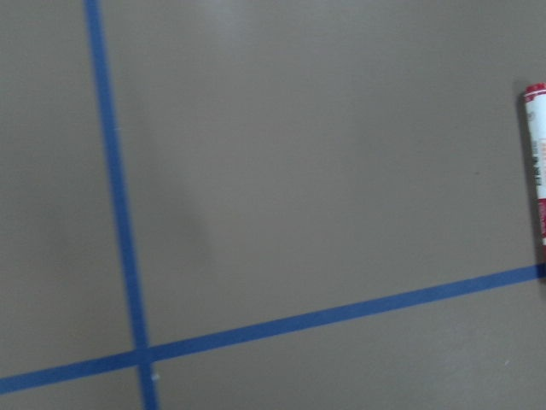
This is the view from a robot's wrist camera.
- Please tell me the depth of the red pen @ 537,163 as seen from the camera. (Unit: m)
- Roughly 0.282 m from the viewpoint.
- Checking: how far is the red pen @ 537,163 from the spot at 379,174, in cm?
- 11.5 cm
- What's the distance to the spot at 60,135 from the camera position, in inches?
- Looks like 10.3 in.
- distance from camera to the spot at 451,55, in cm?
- Around 28.6 cm.
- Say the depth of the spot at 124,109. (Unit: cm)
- Approximately 26.5 cm.
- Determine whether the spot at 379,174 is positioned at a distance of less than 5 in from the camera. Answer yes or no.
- no
